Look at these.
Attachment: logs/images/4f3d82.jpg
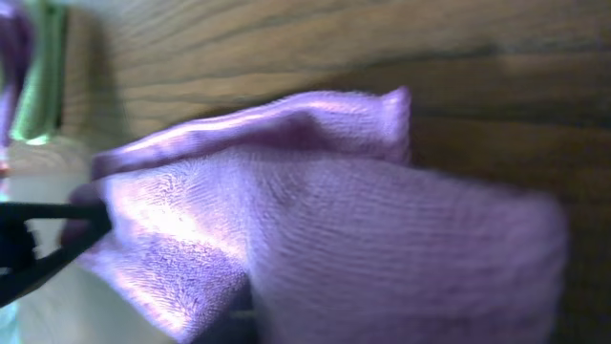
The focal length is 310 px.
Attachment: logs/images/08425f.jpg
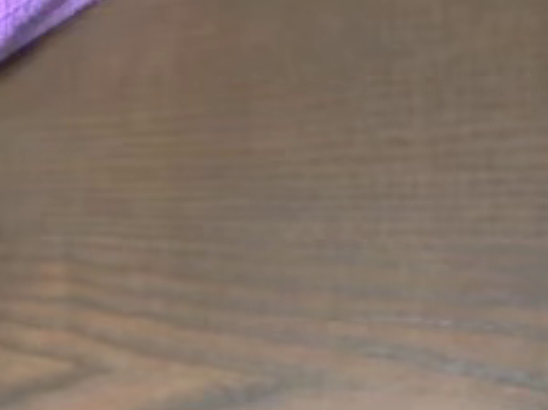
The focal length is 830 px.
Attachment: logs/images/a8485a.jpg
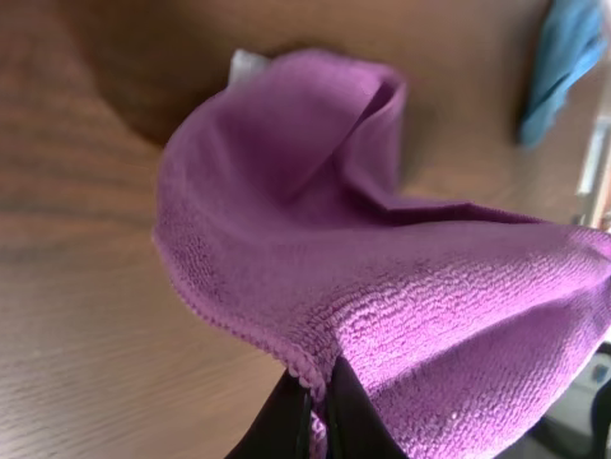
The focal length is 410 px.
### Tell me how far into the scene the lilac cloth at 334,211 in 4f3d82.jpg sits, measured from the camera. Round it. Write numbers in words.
eight centimetres

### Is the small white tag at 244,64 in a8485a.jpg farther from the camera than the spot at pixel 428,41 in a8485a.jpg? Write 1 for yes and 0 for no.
0

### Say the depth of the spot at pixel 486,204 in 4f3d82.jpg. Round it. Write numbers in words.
seven centimetres

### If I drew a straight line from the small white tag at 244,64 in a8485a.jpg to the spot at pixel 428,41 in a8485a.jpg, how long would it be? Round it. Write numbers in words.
nineteen centimetres

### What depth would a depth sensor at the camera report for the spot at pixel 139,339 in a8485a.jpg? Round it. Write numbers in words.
twenty-one centimetres

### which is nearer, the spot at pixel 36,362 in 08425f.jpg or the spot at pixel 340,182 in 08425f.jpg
the spot at pixel 340,182 in 08425f.jpg

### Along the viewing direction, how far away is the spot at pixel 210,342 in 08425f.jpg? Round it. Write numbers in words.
twenty-nine centimetres

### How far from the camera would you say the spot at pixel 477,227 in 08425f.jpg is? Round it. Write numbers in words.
twenty-five centimetres

